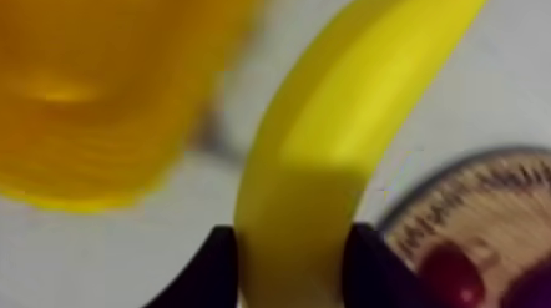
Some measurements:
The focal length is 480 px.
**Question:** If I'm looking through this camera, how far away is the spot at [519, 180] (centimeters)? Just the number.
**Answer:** 36.8

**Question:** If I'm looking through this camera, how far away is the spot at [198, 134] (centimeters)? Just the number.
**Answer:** 33.9

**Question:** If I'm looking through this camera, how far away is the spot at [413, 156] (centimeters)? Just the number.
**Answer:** 36.2

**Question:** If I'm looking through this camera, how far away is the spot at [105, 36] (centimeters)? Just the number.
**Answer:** 29.4

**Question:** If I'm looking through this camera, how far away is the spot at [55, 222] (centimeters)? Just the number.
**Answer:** 33.1

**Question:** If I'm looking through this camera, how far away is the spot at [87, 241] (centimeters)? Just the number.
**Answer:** 33.6

